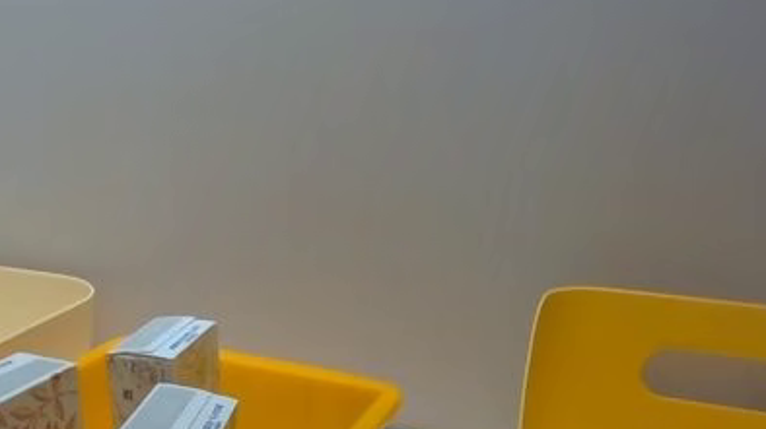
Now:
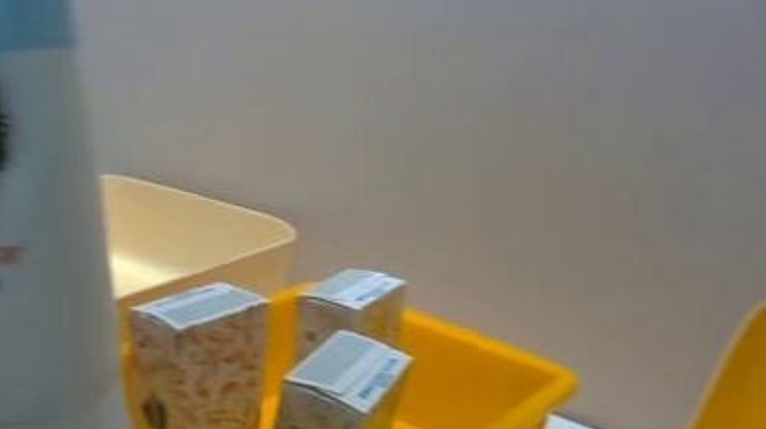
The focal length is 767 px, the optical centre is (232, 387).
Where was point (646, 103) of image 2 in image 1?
[409, 121]
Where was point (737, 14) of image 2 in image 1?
[471, 33]
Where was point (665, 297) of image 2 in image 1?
[460, 301]
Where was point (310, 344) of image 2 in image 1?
[128, 404]
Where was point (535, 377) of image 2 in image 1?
[361, 397]
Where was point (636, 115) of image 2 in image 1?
[402, 133]
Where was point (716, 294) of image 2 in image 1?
[503, 290]
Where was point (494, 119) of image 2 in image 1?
[273, 151]
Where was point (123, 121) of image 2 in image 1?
out of view
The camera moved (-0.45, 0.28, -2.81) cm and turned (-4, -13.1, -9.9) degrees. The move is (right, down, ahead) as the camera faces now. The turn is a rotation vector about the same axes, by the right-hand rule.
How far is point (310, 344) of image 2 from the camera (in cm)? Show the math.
Same point in image 1: (128, 404)
Lens distortion: small
Without the rotation = (128, 404) rotated by (4, 13.1, 9.9) degrees = (307, 348)
Shift in y = 348 − 344 = 4 px, too small to triangulate
Depth by eye ≈ 39.2 cm
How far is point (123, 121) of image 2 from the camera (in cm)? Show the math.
Same point in image 1: out of view, so can't triangulate
Depth by eye ≈ 68.9 cm
